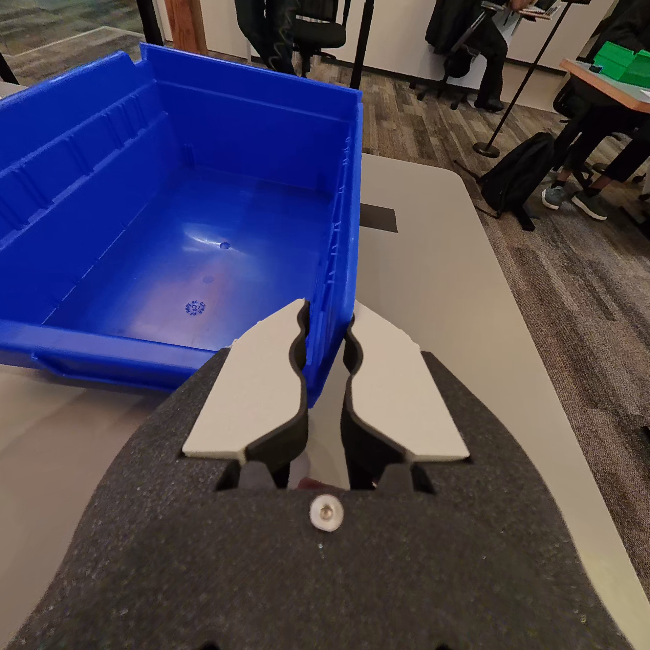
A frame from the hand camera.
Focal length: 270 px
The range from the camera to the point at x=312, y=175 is 0.325 meters.
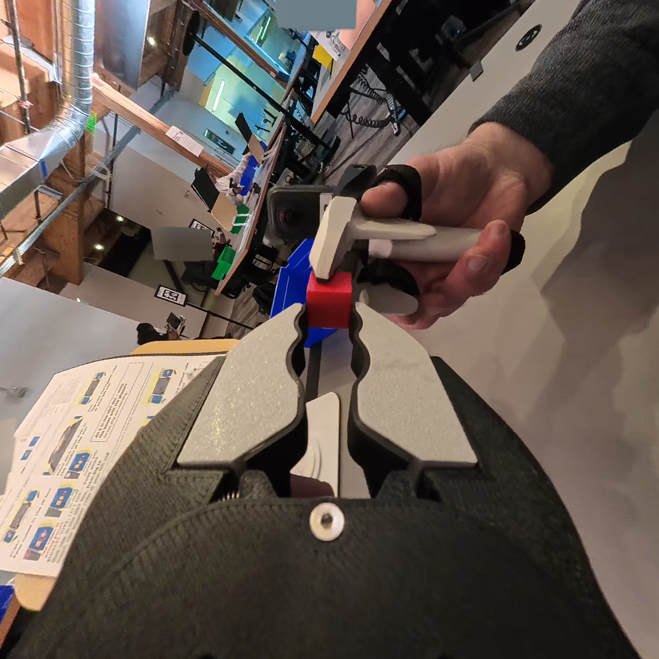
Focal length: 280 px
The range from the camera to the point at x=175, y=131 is 3.822 meters.
